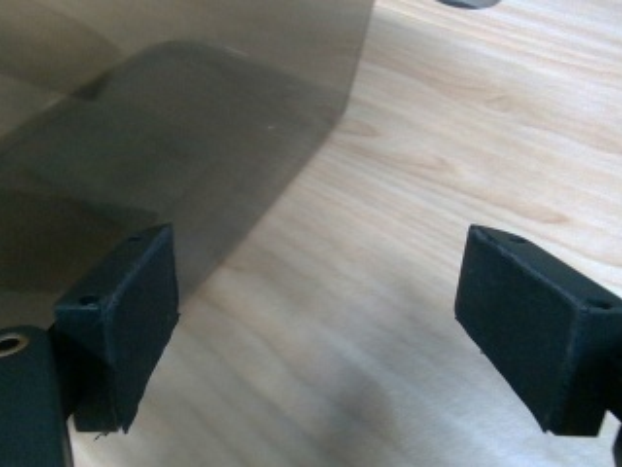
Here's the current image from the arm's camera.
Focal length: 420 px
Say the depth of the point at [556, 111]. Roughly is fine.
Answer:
0.22 metres
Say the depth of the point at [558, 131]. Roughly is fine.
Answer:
0.21 metres
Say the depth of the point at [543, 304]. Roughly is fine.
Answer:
0.08 metres
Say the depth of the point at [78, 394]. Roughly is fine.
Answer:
0.06 metres
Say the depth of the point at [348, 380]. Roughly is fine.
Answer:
0.13 metres
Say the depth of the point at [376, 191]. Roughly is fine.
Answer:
0.18 metres
